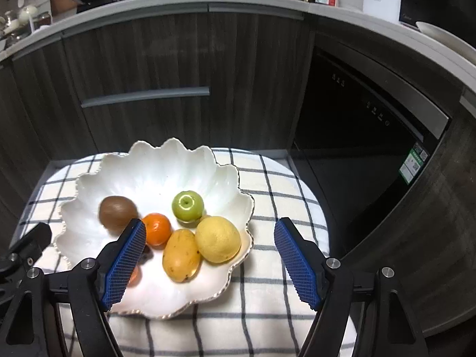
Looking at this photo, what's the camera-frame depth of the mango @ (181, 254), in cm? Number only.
24.2
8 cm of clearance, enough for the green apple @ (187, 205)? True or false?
True
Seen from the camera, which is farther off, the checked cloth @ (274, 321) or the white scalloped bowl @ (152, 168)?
white scalloped bowl
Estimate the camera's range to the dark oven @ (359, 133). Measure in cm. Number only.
47.0
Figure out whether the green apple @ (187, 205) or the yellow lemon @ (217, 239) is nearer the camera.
yellow lemon
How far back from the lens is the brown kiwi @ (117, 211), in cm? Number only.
25.7
